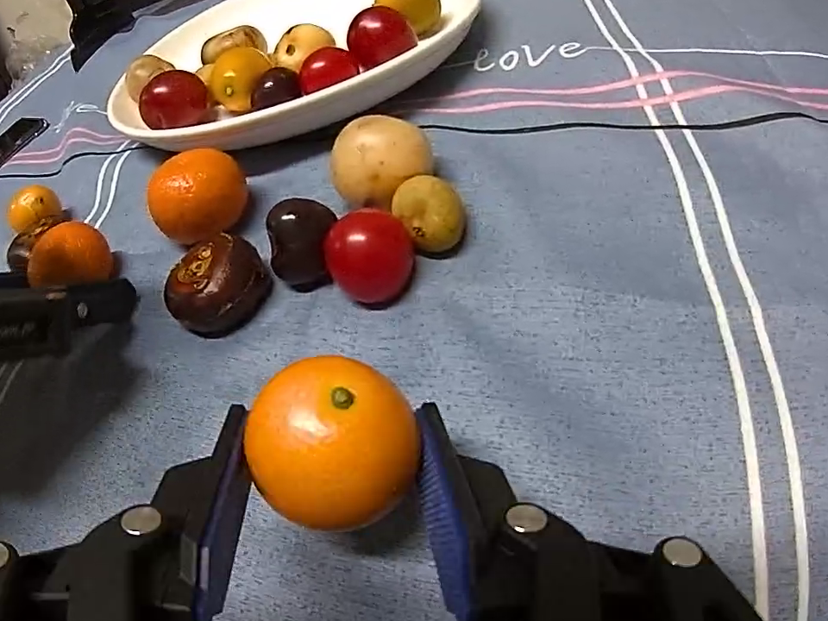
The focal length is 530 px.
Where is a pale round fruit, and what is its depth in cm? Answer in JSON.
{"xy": [379, 152], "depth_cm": 19.5}
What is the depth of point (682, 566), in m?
0.058
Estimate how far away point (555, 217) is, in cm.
18.4
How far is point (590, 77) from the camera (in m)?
0.226
